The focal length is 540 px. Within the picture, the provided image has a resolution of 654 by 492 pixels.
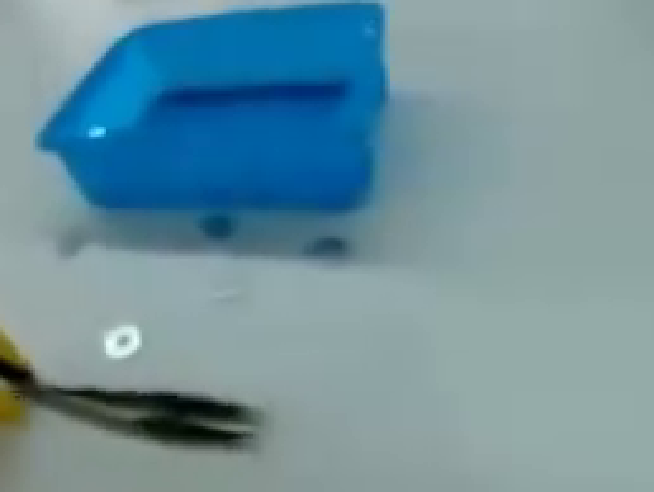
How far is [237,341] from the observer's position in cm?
21.0

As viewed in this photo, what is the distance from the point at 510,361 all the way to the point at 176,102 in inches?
10.19

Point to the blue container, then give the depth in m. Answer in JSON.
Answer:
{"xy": [224, 105], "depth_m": 0.320}

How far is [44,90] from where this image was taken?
39.9cm

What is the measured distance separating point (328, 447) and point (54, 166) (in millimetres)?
259

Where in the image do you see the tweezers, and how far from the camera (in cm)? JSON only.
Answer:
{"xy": [150, 414], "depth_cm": 19.1}

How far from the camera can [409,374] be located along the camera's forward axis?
191mm

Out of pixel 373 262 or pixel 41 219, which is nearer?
pixel 373 262

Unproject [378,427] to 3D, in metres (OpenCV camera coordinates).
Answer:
(0.019, 0.063, 0.179)

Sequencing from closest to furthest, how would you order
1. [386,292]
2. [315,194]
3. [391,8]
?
1. [386,292]
2. [315,194]
3. [391,8]

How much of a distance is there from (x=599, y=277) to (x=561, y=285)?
0.019m

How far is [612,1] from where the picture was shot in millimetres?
359

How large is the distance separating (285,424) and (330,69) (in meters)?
0.209

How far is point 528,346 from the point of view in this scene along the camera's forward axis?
0.190m

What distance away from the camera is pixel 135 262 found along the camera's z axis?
247 millimetres

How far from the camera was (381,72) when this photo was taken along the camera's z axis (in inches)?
9.45

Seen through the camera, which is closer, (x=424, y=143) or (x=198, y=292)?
(x=198, y=292)

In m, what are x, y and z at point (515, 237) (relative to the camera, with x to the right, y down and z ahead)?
(0.083, -0.004, 0.224)

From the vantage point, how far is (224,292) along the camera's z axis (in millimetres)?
228
